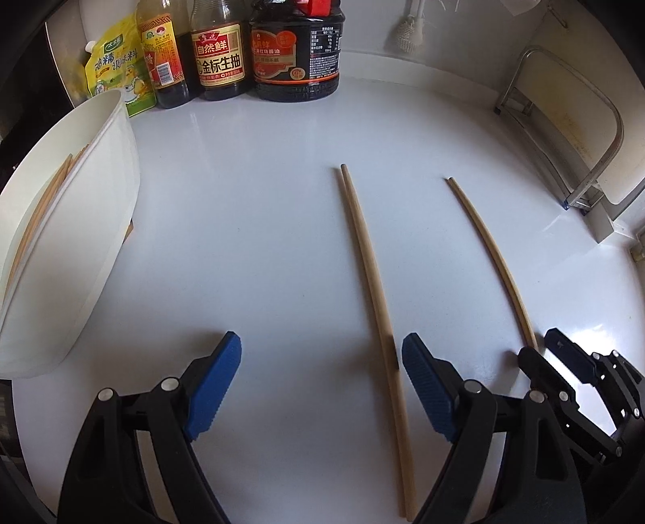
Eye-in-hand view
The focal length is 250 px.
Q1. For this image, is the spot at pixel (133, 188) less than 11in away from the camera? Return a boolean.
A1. True

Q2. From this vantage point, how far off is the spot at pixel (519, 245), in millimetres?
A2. I'd estimate 158mm.

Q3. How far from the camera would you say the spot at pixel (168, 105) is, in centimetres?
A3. Roughly 22.1cm.

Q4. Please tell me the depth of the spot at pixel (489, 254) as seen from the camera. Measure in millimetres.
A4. It's about 151mm away.

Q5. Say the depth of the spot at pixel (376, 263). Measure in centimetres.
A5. 14.3cm or so.

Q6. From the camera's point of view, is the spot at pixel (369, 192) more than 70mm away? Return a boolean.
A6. True

